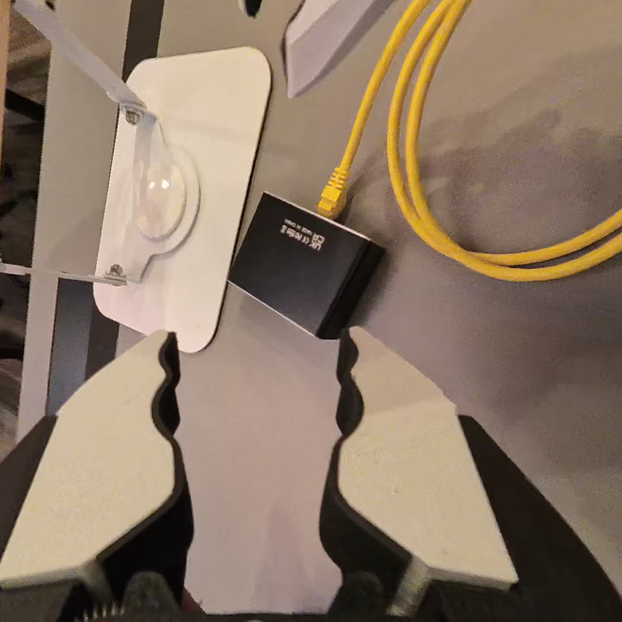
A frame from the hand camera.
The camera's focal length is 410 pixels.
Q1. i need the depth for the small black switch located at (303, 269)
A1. Looking through the camera, the small black switch located at (303, 269) is about 25.0 cm away.

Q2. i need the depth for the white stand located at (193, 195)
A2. Looking through the camera, the white stand located at (193, 195) is about 32.5 cm away.

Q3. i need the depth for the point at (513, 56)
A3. Looking through the camera, the point at (513, 56) is about 23.6 cm away.

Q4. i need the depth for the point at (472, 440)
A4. Looking through the camera, the point at (472, 440) is about 8.6 cm away.

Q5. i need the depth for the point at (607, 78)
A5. Looking through the camera, the point at (607, 78) is about 21.7 cm away.

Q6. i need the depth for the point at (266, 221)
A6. Looking through the camera, the point at (266, 221) is about 26.7 cm away.

